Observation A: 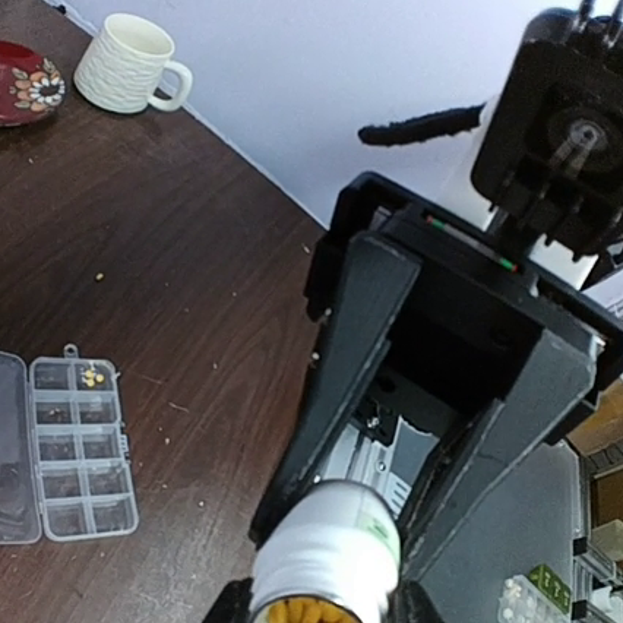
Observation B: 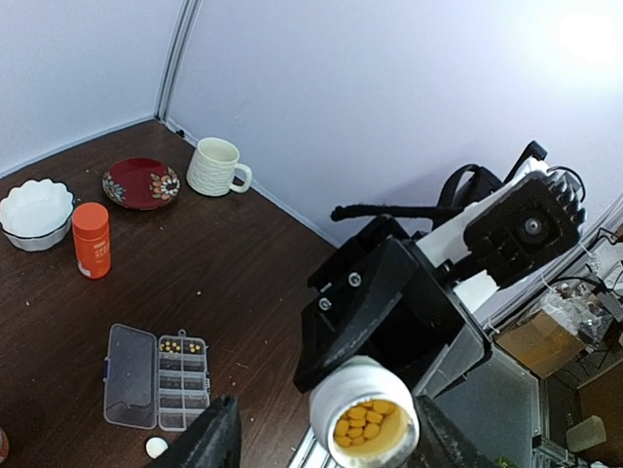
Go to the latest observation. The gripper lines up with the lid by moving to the left.
